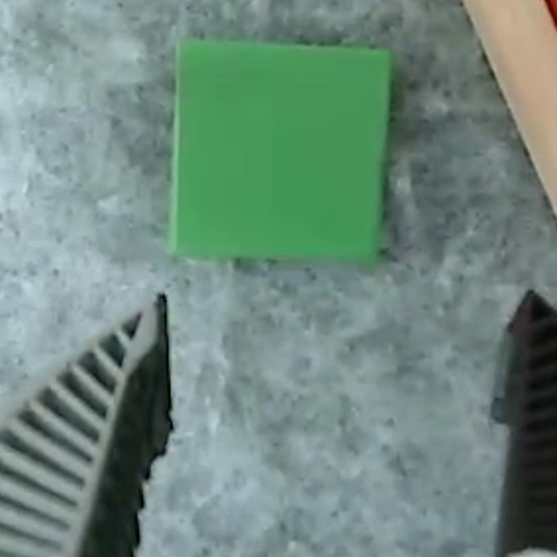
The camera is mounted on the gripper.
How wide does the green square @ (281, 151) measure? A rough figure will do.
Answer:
3 cm
